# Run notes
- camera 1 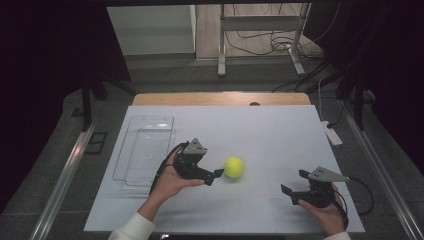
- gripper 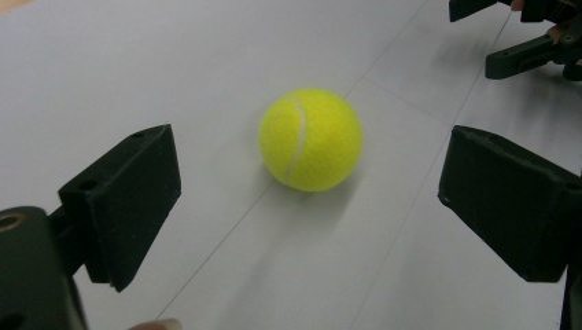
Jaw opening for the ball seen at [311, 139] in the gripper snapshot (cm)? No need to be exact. 6 cm
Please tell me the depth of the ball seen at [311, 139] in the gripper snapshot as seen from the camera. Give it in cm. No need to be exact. 17 cm
